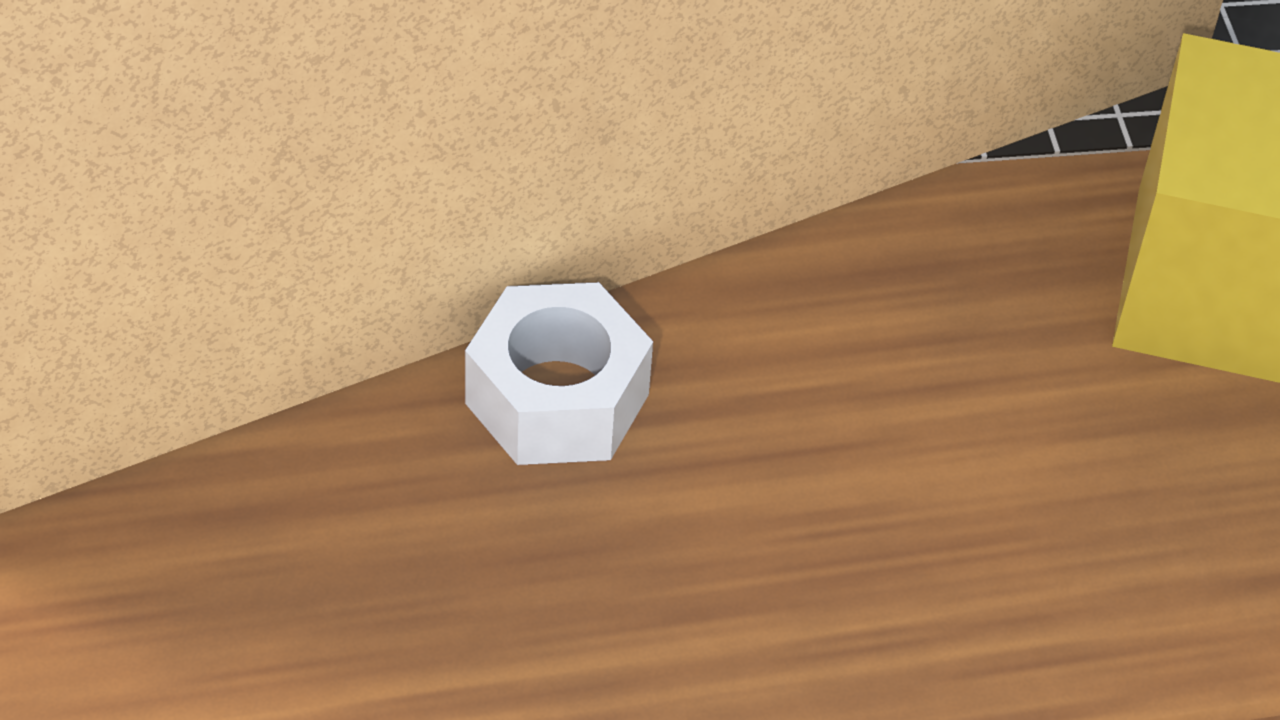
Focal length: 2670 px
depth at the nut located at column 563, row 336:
538 mm
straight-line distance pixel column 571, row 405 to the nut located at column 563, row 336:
27 mm
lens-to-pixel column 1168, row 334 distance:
547 mm
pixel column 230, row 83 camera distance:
457 mm
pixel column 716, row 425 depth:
535 mm
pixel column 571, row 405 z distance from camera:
515 mm
